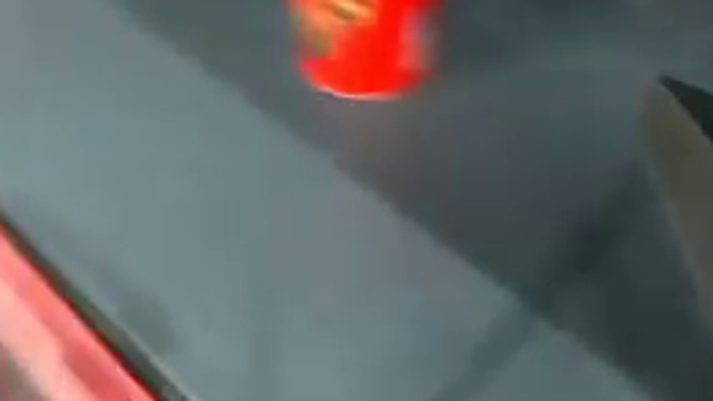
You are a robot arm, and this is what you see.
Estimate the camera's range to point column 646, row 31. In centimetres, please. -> roughly 44.7 cm
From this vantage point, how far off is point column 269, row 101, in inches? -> roughly 16.6 in
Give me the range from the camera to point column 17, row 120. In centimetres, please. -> roughly 41.6 cm
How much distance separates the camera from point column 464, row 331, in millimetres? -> roughly 365 mm
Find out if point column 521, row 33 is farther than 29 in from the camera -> nope
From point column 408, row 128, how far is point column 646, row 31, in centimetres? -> roughly 12.9 cm
